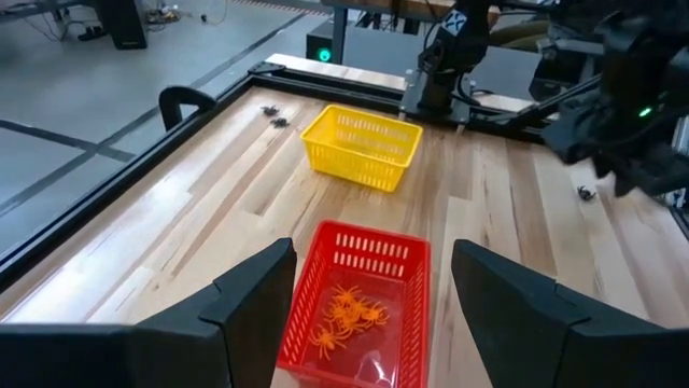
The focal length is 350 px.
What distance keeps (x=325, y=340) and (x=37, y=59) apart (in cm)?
363.0

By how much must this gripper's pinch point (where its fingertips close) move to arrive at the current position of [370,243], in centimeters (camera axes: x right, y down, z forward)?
(1.5, 2.8, 25.0)

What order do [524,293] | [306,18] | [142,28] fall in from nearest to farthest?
[524,293] → [142,28] → [306,18]

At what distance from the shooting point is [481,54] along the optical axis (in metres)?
0.567

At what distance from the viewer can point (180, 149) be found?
0.528m

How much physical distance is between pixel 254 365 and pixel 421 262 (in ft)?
0.958

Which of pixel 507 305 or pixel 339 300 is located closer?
pixel 507 305

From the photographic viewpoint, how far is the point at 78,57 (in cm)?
283.1

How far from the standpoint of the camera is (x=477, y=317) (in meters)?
0.090

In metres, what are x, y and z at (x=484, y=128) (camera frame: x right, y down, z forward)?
(0.251, -0.124, 0.632)

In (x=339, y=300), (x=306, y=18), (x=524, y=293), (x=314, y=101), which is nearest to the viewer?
(x=524, y=293)

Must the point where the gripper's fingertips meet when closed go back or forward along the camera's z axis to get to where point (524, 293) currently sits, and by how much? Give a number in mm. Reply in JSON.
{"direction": "back", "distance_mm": 39}

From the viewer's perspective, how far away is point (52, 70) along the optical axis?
102.69 inches

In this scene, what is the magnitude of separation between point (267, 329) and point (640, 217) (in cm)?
60.1

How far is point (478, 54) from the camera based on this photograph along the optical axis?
56.4 cm

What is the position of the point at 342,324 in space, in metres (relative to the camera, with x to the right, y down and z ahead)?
(-0.004, 0.121, 0.328)

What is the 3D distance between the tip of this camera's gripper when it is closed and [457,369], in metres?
0.259

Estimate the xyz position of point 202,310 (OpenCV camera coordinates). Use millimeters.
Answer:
(-26, 20, 62)

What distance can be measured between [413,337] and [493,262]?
232 mm

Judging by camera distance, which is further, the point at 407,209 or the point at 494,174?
the point at 494,174

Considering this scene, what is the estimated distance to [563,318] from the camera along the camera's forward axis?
0.062 m

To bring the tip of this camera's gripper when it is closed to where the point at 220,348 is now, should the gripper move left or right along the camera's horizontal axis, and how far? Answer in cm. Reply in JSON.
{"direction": "left", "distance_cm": 3.0}

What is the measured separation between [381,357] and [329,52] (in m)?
2.058

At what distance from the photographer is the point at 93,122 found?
2131 mm

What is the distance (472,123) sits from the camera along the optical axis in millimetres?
633

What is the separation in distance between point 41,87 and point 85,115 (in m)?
0.571

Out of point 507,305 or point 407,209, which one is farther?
point 407,209
